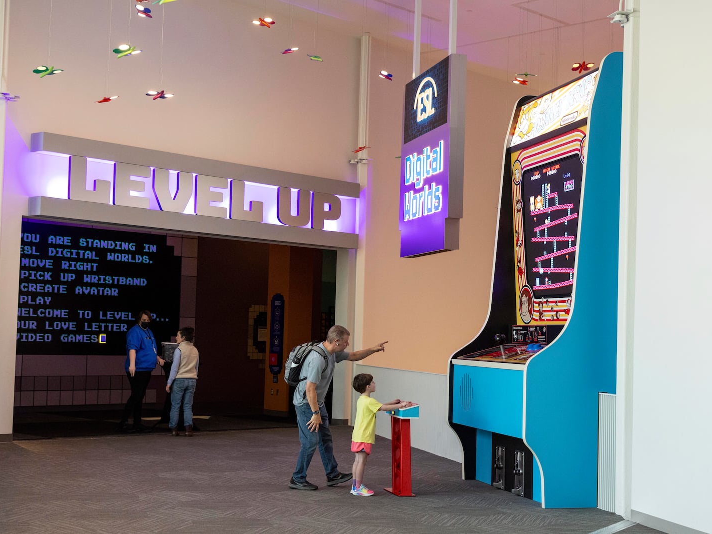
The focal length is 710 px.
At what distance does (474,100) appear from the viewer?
33.8ft

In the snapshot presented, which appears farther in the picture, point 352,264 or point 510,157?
point 352,264

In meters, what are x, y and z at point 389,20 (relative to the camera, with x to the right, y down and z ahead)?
(0.41, -3.08, 8.87)

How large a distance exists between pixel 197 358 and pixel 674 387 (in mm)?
5114

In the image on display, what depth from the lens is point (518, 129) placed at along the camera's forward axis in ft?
19.6

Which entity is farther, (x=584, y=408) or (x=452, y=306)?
(x=452, y=306)

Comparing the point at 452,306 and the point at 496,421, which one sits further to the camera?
the point at 452,306

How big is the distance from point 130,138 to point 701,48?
18.7ft

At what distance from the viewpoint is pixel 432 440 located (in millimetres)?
6893

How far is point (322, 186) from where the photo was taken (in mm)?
8800

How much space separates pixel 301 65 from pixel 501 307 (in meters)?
4.57

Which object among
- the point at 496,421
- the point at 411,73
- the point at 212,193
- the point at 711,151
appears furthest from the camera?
the point at 411,73

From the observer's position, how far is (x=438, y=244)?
17.7ft

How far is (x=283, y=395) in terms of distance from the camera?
34.1 ft

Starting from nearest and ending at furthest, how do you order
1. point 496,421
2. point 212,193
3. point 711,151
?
1. point 711,151
2. point 496,421
3. point 212,193

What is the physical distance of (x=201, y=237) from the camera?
38.1 feet

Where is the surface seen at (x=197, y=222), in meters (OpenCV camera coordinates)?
(-1.77, -0.50, 7.94)

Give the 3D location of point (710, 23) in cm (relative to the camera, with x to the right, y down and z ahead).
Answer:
(215, -147, 433)

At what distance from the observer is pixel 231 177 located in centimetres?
819

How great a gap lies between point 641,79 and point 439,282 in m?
5.22

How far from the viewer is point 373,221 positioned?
921 cm

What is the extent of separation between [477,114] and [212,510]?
289 inches

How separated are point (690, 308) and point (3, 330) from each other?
615 cm
